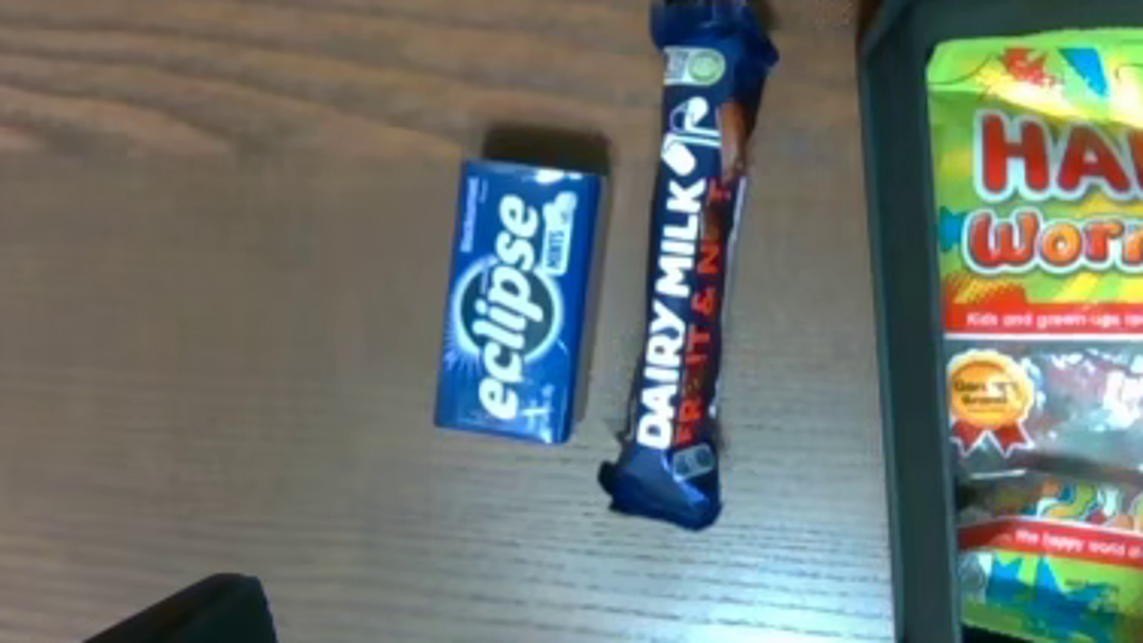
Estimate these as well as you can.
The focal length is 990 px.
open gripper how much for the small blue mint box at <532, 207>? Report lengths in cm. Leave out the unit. 3.7
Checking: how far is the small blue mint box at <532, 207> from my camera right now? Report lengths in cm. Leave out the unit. 27.0
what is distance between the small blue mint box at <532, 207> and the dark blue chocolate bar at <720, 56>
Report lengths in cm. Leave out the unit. 6.5
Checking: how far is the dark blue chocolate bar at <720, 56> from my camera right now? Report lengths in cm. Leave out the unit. 26.2
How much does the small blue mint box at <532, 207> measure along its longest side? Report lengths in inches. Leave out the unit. 2.9
